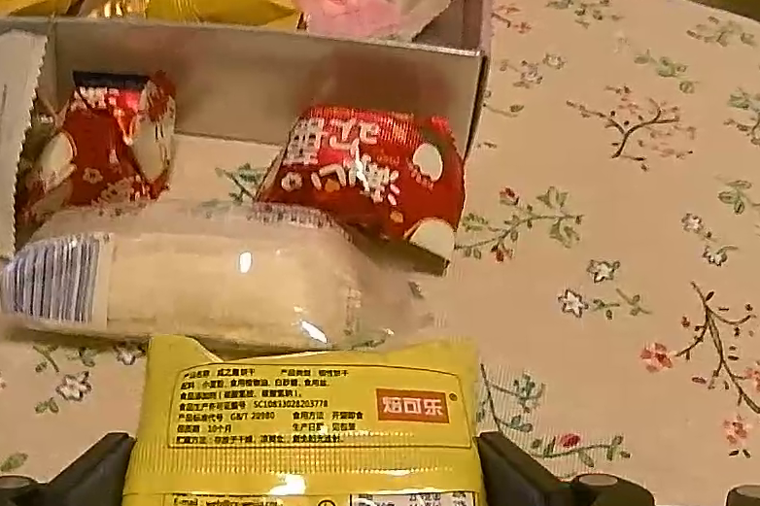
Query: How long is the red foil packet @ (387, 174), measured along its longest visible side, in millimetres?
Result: 54 millimetres.
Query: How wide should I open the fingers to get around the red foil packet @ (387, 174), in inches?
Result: 1.4 inches.
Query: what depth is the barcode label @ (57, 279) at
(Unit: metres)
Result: 0.181 metres.
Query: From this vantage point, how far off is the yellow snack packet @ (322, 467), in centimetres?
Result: 12.5 centimetres.
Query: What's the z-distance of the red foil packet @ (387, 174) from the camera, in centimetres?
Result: 19.8 centimetres.
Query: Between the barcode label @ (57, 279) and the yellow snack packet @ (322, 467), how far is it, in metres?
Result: 0.093 metres.
